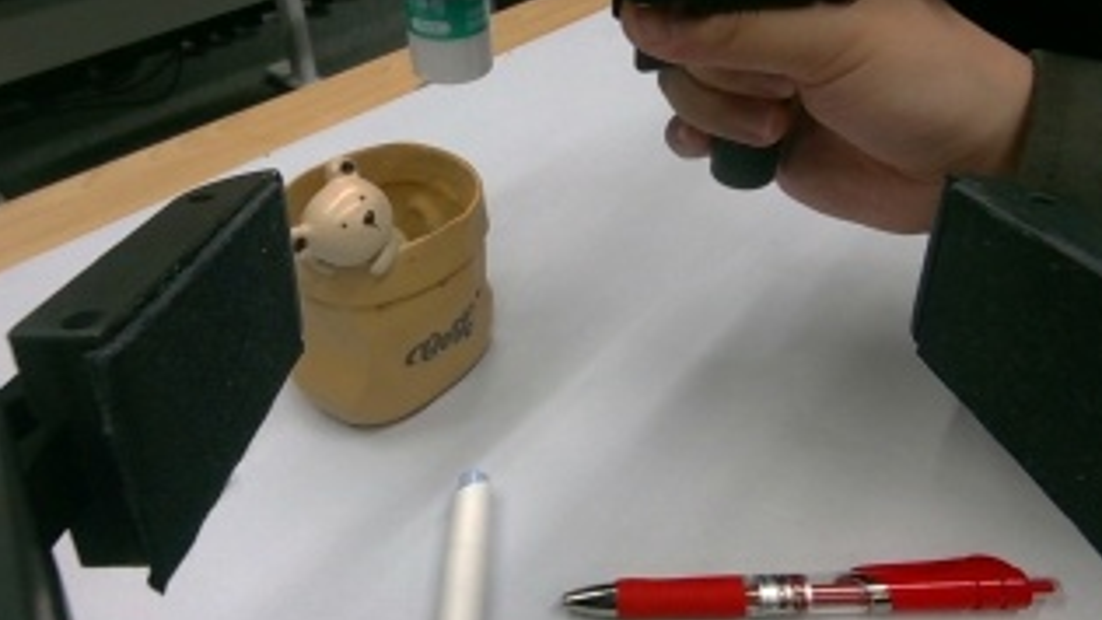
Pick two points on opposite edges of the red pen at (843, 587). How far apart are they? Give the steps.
Real size ≈ 14.8 cm
Edges: (564, 598), (1050, 579)
Size in the image = √((1050 − 564)² + (598 − 579)²) = 486 px
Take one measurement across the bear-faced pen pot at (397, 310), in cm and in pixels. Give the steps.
Real size ≈ 10.5 cm
Edges: (387, 145), (393, 418)
Size in the image = √((393 − 387)² + (418 − 145)²) = 273 px
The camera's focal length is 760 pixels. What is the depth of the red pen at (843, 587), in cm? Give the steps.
Distance from the camera = focal length × real size / size in the image = 760 × 14.8 / 486 = 23.1 cm
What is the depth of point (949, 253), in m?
0.10
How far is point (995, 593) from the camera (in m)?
0.23
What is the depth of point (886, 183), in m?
0.25
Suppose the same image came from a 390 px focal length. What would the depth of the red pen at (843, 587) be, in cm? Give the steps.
Distance from the camera = focal length × real size / size in the image = 390 × 14.8 / 486 = 11.9 cm
